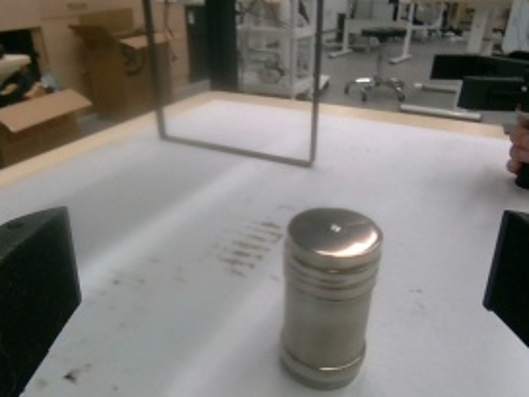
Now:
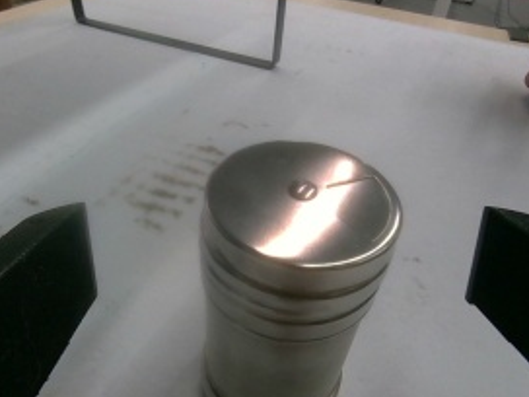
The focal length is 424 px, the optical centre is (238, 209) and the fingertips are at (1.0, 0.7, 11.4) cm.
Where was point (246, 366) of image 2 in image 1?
[310, 324]
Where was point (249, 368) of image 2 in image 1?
[313, 324]
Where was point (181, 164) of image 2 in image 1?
[251, 234]
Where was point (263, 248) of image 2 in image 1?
[317, 250]
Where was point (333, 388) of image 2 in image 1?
[360, 350]
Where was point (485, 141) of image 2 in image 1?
[475, 212]
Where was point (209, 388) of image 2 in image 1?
[286, 354]
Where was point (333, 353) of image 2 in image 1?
[356, 313]
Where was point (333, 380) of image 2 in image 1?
[360, 342]
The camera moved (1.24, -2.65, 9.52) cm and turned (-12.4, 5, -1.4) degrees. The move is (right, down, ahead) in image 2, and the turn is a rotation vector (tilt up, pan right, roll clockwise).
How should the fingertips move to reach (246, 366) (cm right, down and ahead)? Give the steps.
Same point in image 1: (310, 324)
Lens distortion: small
With the camera's turn undone = (310, 324) rotated by (12.4, -5, 1.4) degrees = (269, 230)
Disparity in y = 230 - 366 = -136 px
Pixels from centre = 230 - 209 = 21 px
Depth = (focal length * move down - pixels from centre * move ahead) / disparity = (424 * (-2.65) - 21 * 9.52) / (-136) = (-1123.6 - 199.92) / (-136) = -1323.52 / (-136) = 9.7 cm
Right of the camera = (x - centre x) * depth / focal length = (246 - 238) * 9.7 / 424 = 0.2 cm
Down from the camera = (y - centre y) * depth / focal length = (366 - 209) * 9.7 / 424 = 3.6 cm
Offset = (right, down, depth) - fingertips = (0.2, 3.6, 9.7) - (1.0, 0.7, 11.4) = (-0.8, 2.9, -1.7) cm
Between the fingers? no
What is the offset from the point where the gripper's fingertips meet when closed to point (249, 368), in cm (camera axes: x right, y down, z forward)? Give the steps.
Same point in image 1: (313, 324)
Lens distortion: small
With the camera's turn undone = (313, 324) rotated by (12.4, -5, 1.4) degrees = (272, 230)
Disparity in y = 230 - 368 = -138 px
Pixels from centre = 230 - 209 = 21 px
Depth = (focal length * move down - pixels from centre * move ahead) / disparity = (424 * (-2.65) - 21 * 9.52) / (-138) = (-1123.6 - 199.92) / (-138) = -1323.52 / (-138) = 9.6 cm
Right of the camera = (x - centre x) * depth / focal length = (249 - 238) * 9.6 / 424 = 0.2 cm
Down from the camera = (y - centre y) * depth / focal length = (368 - 209) * 9.6 / 424 = 3.6 cm
Offset = (right, down, depth) - fingertips = (0.2, 3.6, 9.6) - (1.0, 0.7, 11.4) = (-0.8, 2.9, -1.8) cm
Between the fingers? no
